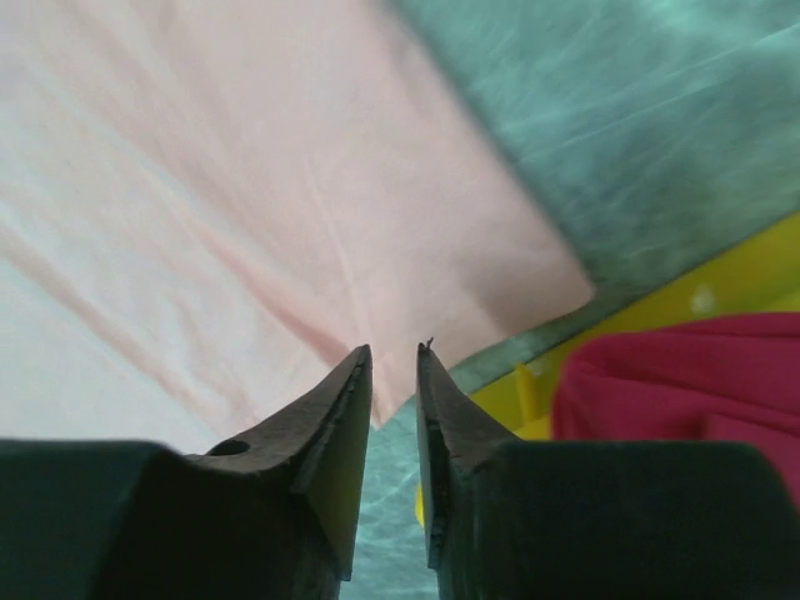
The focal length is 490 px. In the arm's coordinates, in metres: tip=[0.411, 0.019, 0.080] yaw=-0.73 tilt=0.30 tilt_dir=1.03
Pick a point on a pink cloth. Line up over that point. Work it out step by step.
Pink cloth: pixel (254, 190)
Going straight down, the gripper lands at: (408, 253)
Error right in the image ≈ -0.062 m
Error up in the image ≈ 0.027 m
Image right, in the arm's axes = (cos(yaw), sin(yaw)) = (cos(-0.73), sin(-0.73)) = (0.745, -0.667)
Image up, in the arm's axes = (-sin(yaw), cos(yaw)) = (0.667, 0.745)
Move = error right × image right + error up × image up = -0.062 × (0.745, -0.667) + 0.027 × (0.667, 0.745) = (-0.028, 0.061) m
Goal = tip + move = (0.411, 0.019) + (-0.028, 0.061) = (0.383, 0.080) m
Distance to move = √((-0.028)² + 0.061²) = 0.067 m
Lined up before moving (within 0.02 m)? 0.067 ≥ 0.02, so no
